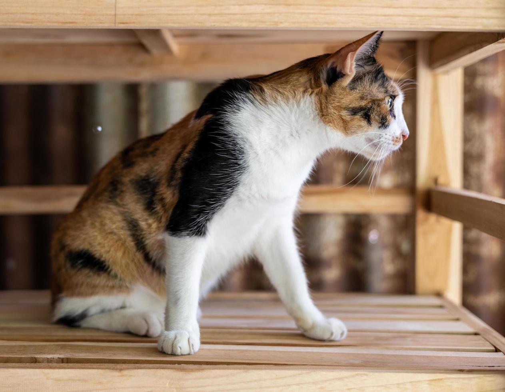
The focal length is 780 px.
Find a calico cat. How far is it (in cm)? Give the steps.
Position in the image: (218, 198)
Opposite edges: (61, 322), (382, 69)
Apparent span = sqrt((382 - 61)**2 + (322 - 69)**2) = 409 px
Actual span ~ 39.0 cm
Depth = focal length * actual span / apparent span = 780 * 39.0 / 409 = 74.4 cm
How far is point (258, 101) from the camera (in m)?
0.738
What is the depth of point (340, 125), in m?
0.728
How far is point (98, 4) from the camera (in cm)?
66.9
